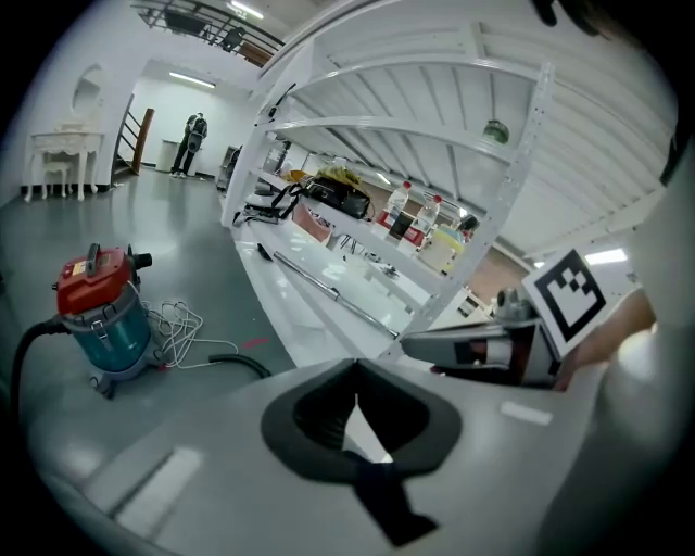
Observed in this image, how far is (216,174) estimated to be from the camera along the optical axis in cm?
333.4

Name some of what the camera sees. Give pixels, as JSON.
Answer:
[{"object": "vacuum cleaner", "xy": [103, 316]}]

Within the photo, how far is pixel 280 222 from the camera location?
4.715ft

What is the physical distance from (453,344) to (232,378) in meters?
0.830

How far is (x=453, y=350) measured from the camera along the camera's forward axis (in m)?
0.123

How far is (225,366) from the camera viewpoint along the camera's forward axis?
568 millimetres

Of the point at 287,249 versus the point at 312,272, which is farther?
the point at 287,249

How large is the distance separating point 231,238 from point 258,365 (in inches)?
55.74

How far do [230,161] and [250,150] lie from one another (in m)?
3.582

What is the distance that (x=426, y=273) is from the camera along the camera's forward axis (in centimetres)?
43.1

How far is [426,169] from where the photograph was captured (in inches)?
29.68

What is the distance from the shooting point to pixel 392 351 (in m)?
0.496

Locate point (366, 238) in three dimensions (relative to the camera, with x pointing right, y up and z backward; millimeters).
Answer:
(46, 130, -538)

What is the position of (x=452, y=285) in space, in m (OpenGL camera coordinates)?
(0.261, -0.021, -0.390)

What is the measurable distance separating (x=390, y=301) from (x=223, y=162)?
5.455m

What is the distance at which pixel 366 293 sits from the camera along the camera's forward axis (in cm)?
101.0

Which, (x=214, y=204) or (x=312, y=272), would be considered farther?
(x=214, y=204)

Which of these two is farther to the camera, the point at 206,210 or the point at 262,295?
the point at 206,210
